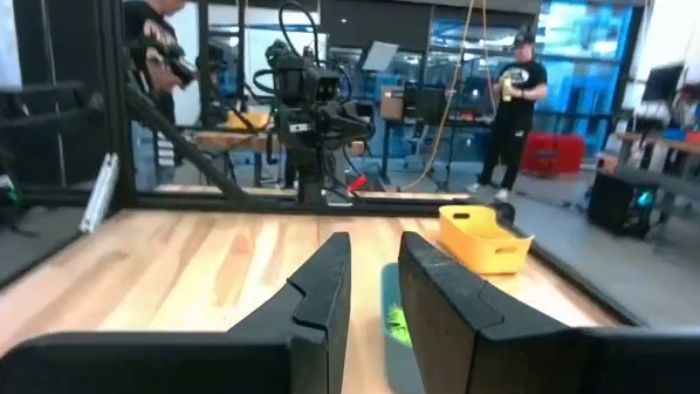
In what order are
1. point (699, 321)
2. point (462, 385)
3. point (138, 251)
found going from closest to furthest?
1. point (462, 385)
2. point (138, 251)
3. point (699, 321)

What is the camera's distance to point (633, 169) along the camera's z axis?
331.8 centimetres

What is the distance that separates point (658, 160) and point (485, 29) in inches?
83.09

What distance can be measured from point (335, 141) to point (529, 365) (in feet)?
1.821

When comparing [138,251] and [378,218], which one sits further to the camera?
[378,218]

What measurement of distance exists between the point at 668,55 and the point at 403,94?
3.029 metres

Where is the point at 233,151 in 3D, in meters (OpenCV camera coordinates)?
(-0.547, -0.212, 1.785)

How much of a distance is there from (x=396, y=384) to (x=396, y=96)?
405.0cm

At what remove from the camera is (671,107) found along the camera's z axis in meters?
3.175

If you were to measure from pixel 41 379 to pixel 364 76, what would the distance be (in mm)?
4218

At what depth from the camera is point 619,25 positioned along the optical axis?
4.609 metres

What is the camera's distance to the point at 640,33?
460.4 centimetres

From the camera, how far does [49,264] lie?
1.630 feet

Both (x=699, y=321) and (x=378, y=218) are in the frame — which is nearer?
(x=378, y=218)

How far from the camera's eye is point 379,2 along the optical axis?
3.847 meters

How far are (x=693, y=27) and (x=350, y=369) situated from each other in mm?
5505

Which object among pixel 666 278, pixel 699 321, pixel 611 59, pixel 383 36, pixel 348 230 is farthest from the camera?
pixel 611 59

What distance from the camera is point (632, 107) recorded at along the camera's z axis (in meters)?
3.663

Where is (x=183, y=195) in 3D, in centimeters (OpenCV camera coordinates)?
(-34.3, -0.4, 78.0)

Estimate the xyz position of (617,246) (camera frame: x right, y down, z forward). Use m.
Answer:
(2.088, 0.388, 2.977)

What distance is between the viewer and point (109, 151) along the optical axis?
2.289 ft

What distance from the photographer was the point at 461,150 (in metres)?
4.752

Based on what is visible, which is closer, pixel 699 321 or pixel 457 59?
pixel 699 321
